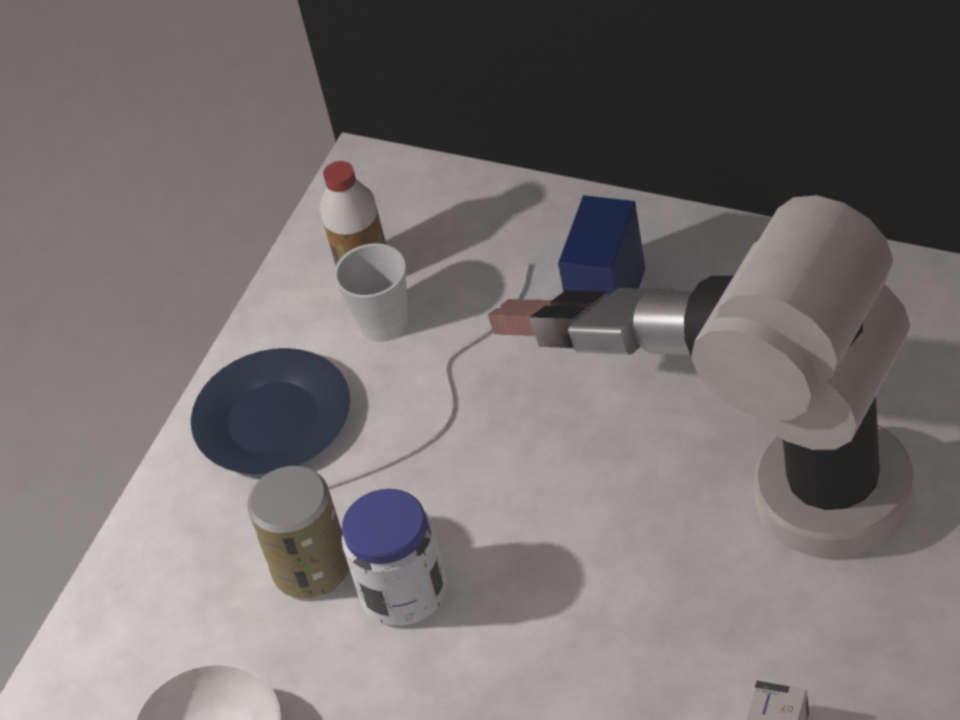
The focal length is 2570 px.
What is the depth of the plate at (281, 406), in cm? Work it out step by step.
Physical size ≈ 15.6 cm
Endpoints: (191, 431), (348, 389)
Size in pixels = sqrt((348 - 191)^2 + (431 - 389)^2) = 163 px
Depth = focal length * physical size / size in pixels = 2570 * 15.6 / 163 = 246.0 cm
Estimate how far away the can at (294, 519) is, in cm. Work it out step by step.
Physical size ≈ 12.6 cm
Endpoints: (278, 469), (320, 596)
Size in pixels = sqrt((320 - 278)^2 + (596 - 469)^2) = 134 px
Depth = focal length * physical size / size in pixels = 2570 * 12.6 / 134 = 241.7 cm
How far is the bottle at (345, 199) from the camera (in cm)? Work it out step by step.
Physical size ≈ 8.7 cm
Endpoints: (335, 162), (358, 245)
Size in pixels = sqrt((358 - 335)^2 + (245 - 162)^2) = 86 px
Depth = focal length * physical size / size in pixels = 2570 * 8.7 / 86 = 260.0 cm
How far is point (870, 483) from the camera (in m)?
2.268
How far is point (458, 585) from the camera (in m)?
2.324
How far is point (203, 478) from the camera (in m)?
2.452
